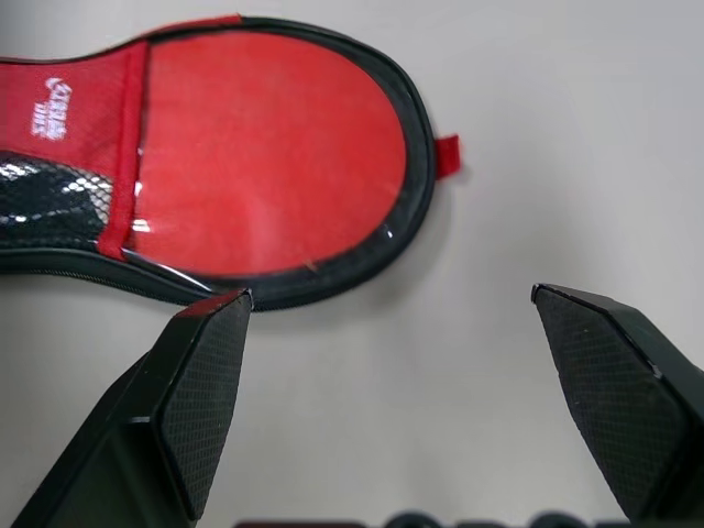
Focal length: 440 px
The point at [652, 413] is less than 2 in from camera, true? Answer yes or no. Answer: No
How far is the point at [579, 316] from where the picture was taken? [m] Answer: 0.085 m
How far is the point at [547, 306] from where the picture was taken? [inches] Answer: 3.9 in
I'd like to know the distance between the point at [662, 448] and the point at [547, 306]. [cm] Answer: 4.1 cm
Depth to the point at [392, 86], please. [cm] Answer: 23.2 cm
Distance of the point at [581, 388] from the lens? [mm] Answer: 84 mm
